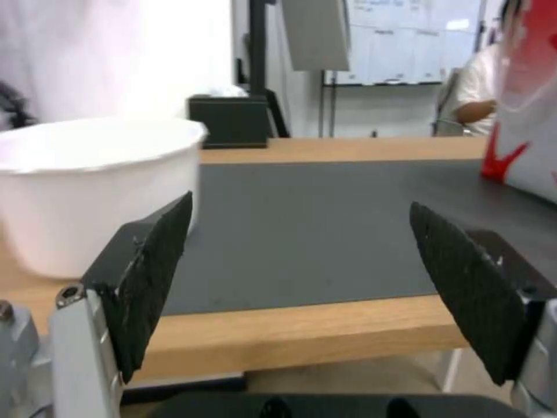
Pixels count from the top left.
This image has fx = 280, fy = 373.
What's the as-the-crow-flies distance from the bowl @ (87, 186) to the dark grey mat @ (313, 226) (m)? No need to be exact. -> roughly 0.26 m
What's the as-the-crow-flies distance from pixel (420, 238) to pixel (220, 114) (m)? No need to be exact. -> roughly 0.64 m
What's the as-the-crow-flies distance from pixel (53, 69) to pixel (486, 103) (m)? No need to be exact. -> roughly 2.23 m
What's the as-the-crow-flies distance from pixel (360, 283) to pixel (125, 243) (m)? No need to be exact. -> roughly 0.24 m
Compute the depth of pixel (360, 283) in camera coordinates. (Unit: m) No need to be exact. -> roughly 0.29 m
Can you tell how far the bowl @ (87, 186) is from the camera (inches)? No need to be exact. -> roughly 10 in
